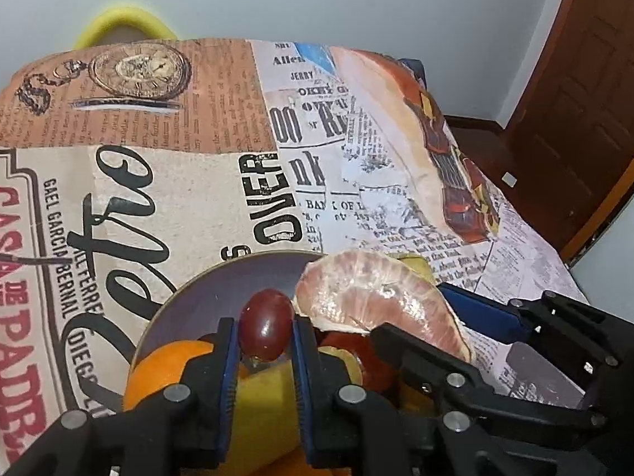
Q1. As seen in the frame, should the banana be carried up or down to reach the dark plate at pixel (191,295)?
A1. up

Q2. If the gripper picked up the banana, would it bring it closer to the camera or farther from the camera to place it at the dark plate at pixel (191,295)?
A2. farther

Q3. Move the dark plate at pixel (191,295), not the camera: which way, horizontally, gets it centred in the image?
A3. right

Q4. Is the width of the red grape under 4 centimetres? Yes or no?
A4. yes

